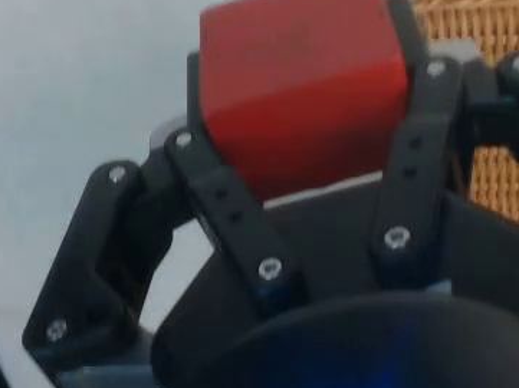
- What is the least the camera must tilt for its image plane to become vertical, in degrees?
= 46
